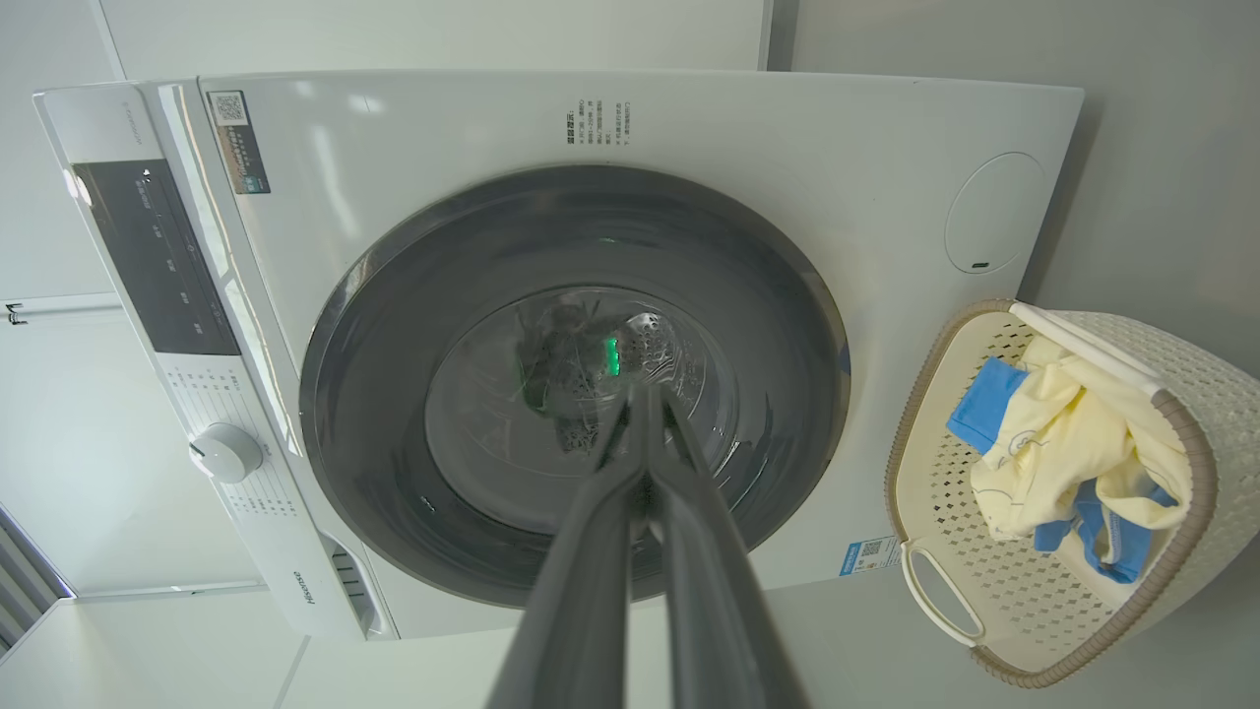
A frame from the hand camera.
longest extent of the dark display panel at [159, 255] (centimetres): 13.5
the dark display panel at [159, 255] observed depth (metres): 0.319
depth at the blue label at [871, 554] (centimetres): 57.8
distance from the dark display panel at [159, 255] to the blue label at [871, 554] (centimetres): 73.1
